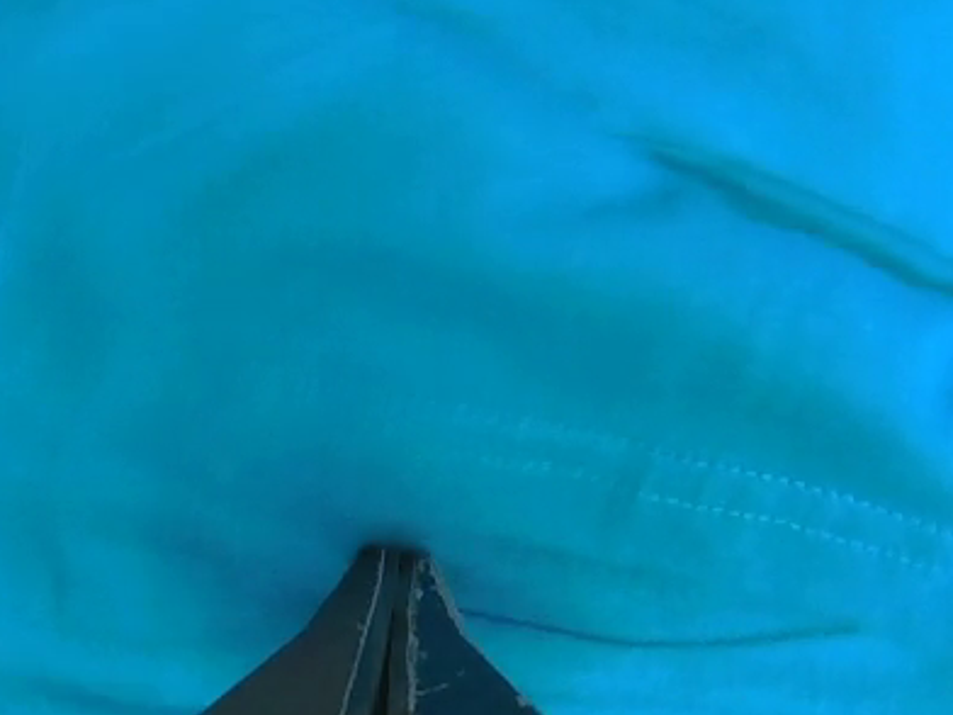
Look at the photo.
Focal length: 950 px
side offset from the fingertips to the teal cloth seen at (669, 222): right 3.8cm
end effector advance needed to reach the teal cloth: 2.3cm
